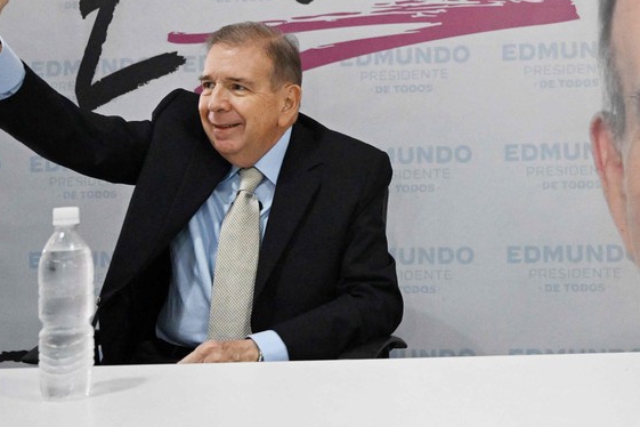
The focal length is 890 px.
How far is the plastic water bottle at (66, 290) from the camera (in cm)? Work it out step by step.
Edge pixels: (67, 206), (65, 398)
Actual span ≈ 27.7 cm
Span in the image = √((67 - 65)² + (398 - 206)²) = 192 px
Depth = focal length · actual span / span in the image = 890 · 27.7 / 192 = 128.4 cm
